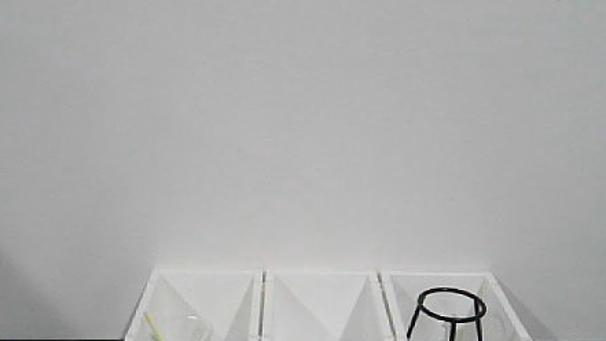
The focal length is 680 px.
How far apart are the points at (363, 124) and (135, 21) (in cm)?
30.5
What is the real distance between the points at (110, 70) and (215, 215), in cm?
22.3
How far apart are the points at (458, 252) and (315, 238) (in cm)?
19.6
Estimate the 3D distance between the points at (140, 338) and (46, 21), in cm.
39.8
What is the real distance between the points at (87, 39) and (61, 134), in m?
0.125
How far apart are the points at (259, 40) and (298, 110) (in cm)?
9.7
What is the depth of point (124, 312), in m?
0.964
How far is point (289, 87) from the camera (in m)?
0.837
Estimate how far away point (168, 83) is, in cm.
83.4
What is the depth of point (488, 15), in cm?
80.6
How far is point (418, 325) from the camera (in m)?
0.946
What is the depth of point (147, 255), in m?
0.930
